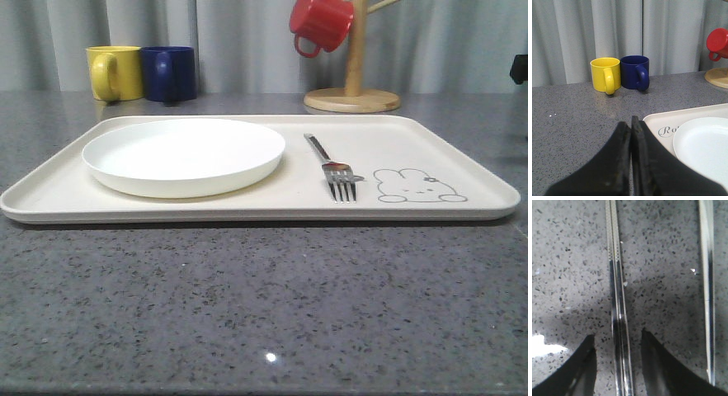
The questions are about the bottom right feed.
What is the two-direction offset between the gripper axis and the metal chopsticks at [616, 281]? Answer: left 0.003 meters / up 0.031 meters
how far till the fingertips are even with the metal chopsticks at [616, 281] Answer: 0.030 meters
